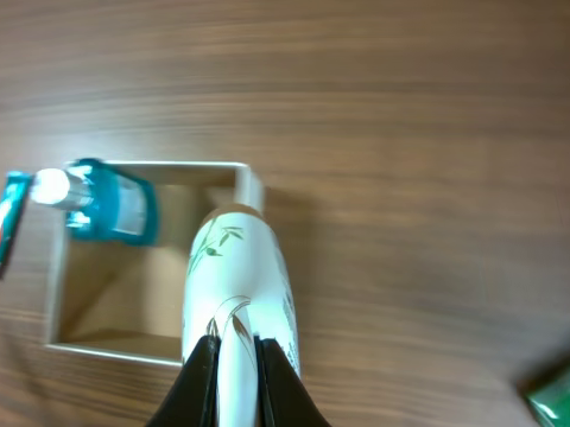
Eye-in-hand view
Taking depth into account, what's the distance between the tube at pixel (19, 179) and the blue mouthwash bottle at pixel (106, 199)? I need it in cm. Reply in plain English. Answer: Straight-line distance, the tube at pixel (19, 179) to the blue mouthwash bottle at pixel (106, 199): 23.5 cm.
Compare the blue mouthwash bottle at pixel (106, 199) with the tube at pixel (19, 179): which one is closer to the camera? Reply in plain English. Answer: In this photo, of the blue mouthwash bottle at pixel (106, 199) and the tube at pixel (19, 179), the one closer to the camera is the blue mouthwash bottle.
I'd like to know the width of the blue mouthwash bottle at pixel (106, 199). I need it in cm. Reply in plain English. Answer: The real width of the blue mouthwash bottle at pixel (106, 199) is roughly 7.4 cm.
